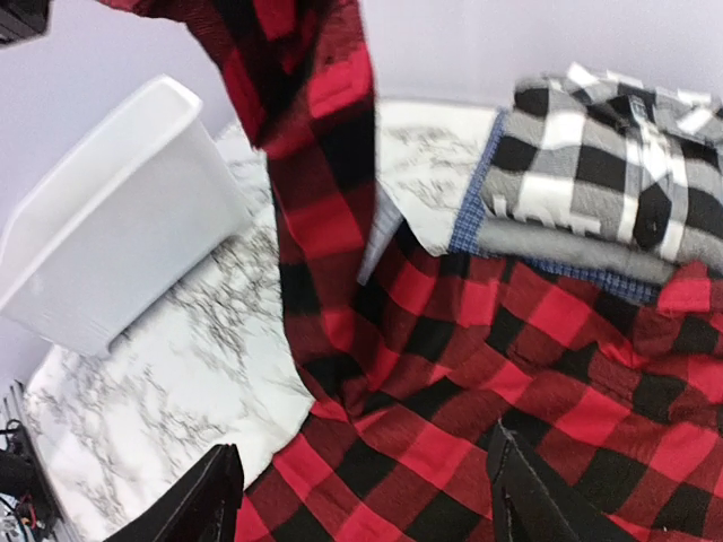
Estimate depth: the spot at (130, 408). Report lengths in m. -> about 0.370 m
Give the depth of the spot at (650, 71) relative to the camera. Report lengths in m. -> about 0.300 m
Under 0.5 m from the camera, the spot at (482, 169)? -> yep
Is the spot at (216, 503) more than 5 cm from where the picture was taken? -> yep
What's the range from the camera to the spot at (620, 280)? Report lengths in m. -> about 0.255 m
